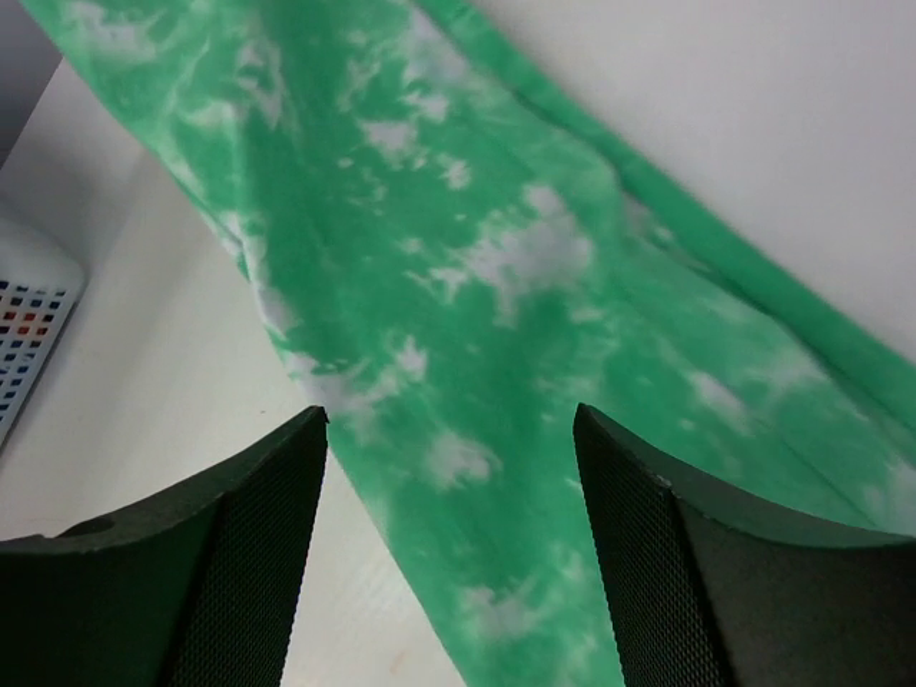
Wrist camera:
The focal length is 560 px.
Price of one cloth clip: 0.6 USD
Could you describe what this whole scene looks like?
A piece of green fabric with white tie-dye style patches lies diagonally across a pale, plain surface. Two dark, textured gripper fingers reach in from the bottom corners. At the left edge there is part of a whitish object with rows of small holes.
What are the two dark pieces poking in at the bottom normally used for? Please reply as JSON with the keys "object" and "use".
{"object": "gripper fingers", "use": "grasping and holding items"}
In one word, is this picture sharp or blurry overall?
Blurry
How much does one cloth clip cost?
One cloth clip costs 0.6 USD.
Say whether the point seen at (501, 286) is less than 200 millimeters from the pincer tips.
yep
